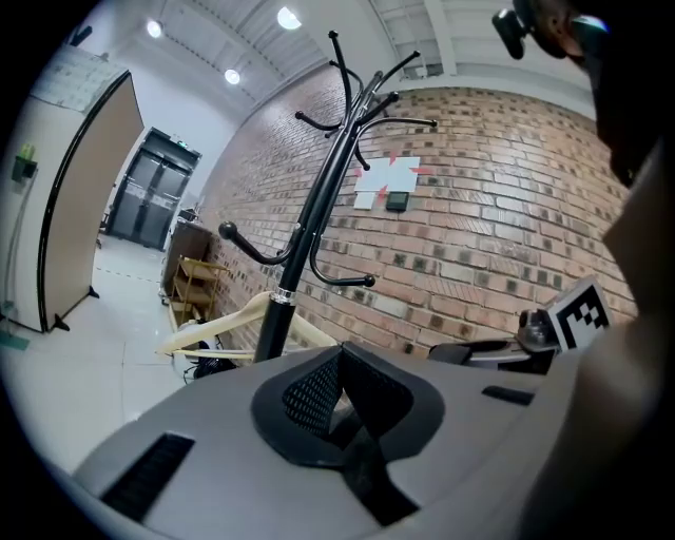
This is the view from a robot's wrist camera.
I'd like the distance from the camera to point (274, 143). 55.1 inches
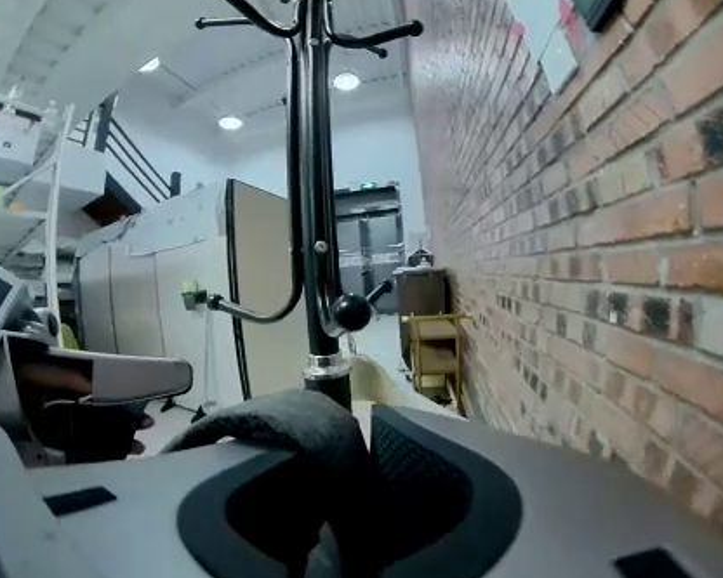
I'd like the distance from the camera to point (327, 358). 10.2 inches
